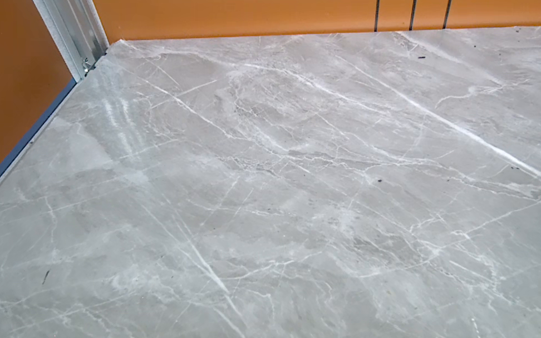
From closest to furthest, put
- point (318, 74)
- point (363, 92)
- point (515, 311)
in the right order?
point (515, 311) < point (363, 92) < point (318, 74)

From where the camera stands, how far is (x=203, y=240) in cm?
22.6

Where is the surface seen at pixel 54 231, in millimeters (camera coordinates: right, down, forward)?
(-139, 39, 247)

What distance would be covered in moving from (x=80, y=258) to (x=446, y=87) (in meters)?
0.294

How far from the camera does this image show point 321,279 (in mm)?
197

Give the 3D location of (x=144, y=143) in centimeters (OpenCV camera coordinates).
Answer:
(-9.8, -1.7, 30.2)

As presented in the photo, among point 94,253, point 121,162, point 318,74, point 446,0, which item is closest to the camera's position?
point 94,253

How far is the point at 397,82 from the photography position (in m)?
0.322

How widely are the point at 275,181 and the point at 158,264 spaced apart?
9.0 centimetres

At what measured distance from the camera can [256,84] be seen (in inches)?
13.62

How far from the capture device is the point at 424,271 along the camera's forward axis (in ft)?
0.633

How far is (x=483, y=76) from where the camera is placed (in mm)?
313

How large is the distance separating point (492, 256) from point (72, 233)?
25.2 centimetres

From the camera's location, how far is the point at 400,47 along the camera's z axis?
0.362 m

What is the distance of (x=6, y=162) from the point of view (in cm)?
37.6

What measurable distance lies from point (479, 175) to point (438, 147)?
1.35 inches

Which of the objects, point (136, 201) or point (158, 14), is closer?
point (136, 201)

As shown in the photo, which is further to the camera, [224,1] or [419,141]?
[224,1]

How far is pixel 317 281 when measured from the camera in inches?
7.75

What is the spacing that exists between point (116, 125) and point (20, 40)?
0.171m

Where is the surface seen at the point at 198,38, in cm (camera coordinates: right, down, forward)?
(-8.4, -14.3, 46.7)

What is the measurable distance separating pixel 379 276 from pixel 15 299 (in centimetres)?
20.4

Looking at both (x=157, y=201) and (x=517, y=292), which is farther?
(x=157, y=201)
